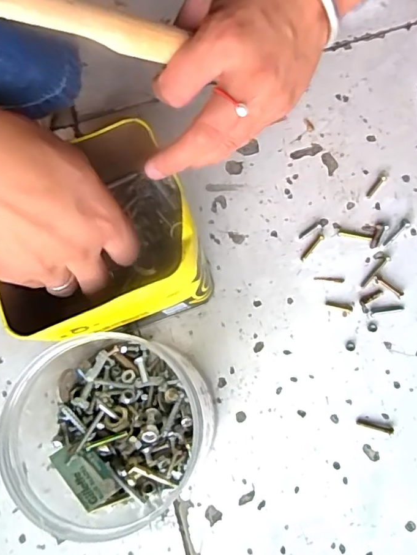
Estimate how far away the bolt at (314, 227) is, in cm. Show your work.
Edge pixels: (298, 237), (328, 220)
Actual size ~ 2.7 cm
Apparent size = sqrt((328 - 298)**2 + (237 - 220)**2) = 34 px
Focal length ~ 480 px
Depth = focal length * actual size / apparent size = 480 * 2.7 / 34 = 38.1 cm
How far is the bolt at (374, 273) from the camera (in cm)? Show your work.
Edge pixels: (386, 256), (360, 287)
Actual size ~ 3.1 cm
Apparent size = sqrt((386 - 360)**2 + (287 - 256)**2) = 40 px
Depth = focal length * actual size / apparent size = 480 * 3.1 / 40 = 37.2 cm
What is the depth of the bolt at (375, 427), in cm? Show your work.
Edge pixels: (356, 419), (394, 431)
Actual size ~ 2.9 cm
Apparent size = sqrt((394 - 356)**2 + (431 - 419)**2) = 40 px
Depth = focal length * actual size / apparent size = 480 * 2.9 / 40 = 34.8 cm
